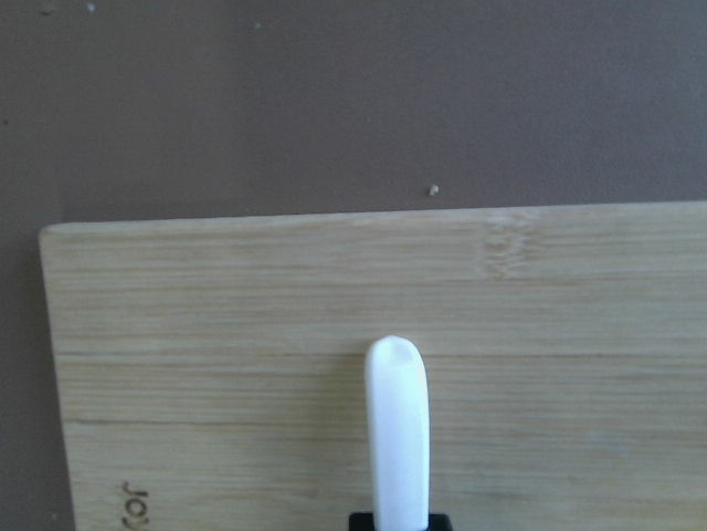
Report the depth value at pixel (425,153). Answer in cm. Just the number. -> 15.9
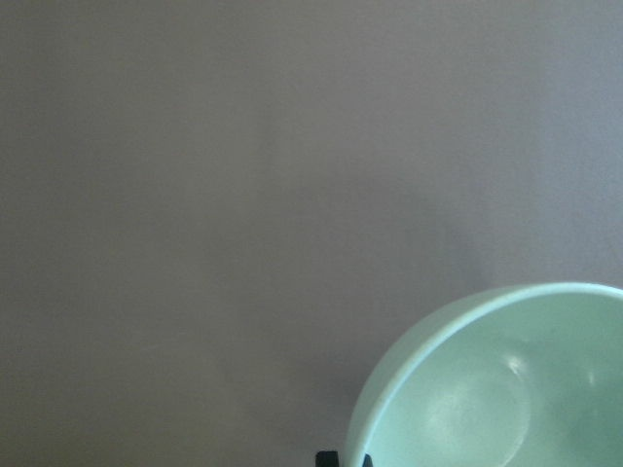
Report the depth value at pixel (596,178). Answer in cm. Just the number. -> 23.1
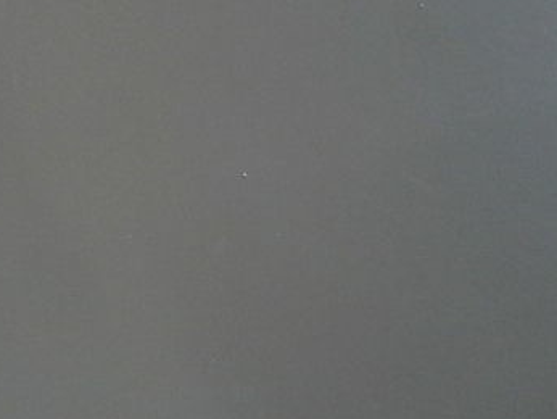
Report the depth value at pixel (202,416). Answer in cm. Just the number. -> 29.7
